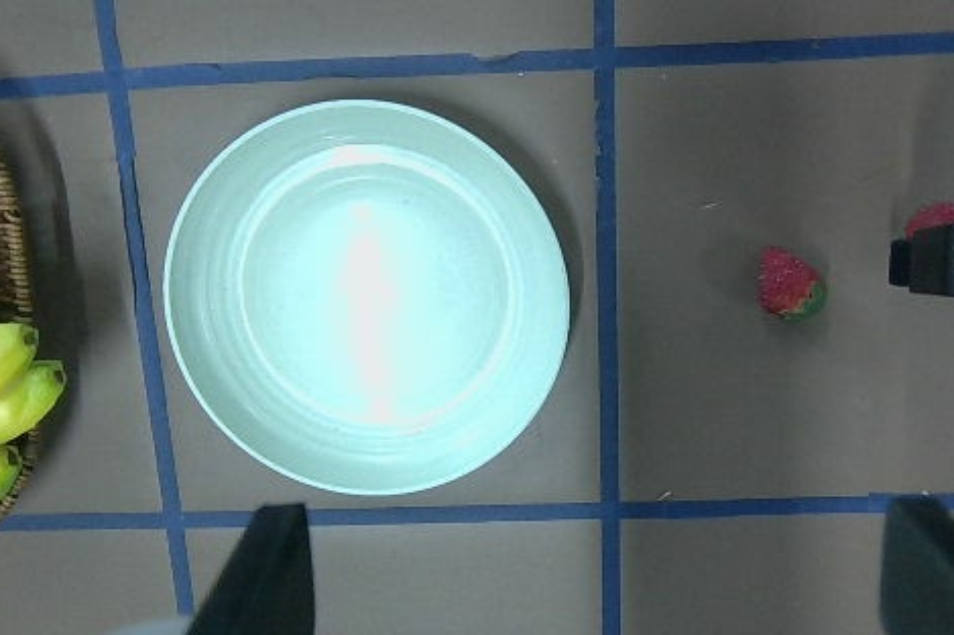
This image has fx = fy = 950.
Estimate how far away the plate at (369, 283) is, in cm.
46.2
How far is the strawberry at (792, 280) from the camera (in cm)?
46.8
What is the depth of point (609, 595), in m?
0.524
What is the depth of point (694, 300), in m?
0.482
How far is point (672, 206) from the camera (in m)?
0.470
